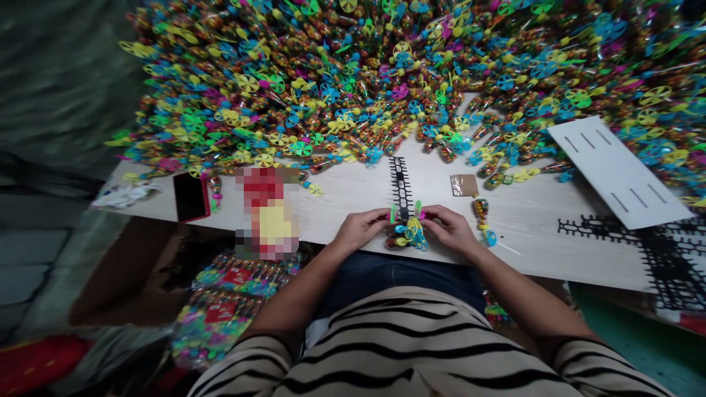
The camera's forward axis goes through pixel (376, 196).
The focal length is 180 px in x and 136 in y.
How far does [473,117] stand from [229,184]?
0.676 metres

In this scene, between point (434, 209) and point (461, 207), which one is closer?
point (434, 209)

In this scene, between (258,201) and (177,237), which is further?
(177,237)

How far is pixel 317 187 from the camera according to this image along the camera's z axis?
1.358 ft

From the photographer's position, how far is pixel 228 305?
1.935ft

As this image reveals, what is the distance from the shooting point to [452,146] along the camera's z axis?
16.52 inches

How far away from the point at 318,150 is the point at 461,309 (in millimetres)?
494

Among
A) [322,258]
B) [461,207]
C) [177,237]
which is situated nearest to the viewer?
[322,258]

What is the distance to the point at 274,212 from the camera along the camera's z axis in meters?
0.523

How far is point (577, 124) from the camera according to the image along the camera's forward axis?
1.243ft

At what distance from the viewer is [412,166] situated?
15.98 inches

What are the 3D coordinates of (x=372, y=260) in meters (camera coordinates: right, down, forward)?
(-0.010, 0.200, 0.413)

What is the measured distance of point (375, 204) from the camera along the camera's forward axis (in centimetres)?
39.7

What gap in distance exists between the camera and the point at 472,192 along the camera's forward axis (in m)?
0.389

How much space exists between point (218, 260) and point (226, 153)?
574 millimetres

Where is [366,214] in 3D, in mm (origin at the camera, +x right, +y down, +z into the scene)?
(-17, 39, 290)

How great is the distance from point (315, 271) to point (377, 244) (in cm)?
14.5

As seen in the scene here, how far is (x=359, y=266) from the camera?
0.406 m

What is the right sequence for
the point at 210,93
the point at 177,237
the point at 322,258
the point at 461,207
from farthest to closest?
the point at 177,237 → the point at 210,93 → the point at 461,207 → the point at 322,258

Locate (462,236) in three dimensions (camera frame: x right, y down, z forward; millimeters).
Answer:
(138, 85, 285)

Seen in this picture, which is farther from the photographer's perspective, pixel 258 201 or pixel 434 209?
pixel 258 201

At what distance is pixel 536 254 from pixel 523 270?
51mm

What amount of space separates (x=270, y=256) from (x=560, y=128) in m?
0.736
